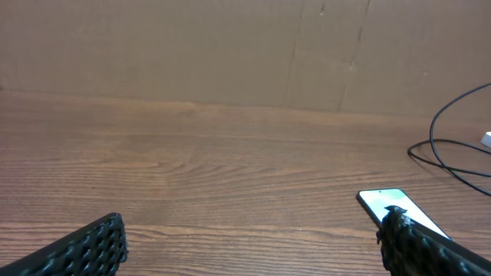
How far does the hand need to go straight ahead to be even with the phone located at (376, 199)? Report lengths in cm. The phone located at (376, 199) is 20.8 cm ahead.
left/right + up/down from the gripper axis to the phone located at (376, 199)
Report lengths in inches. Move the gripper 7.3 in right and 6.3 in down.
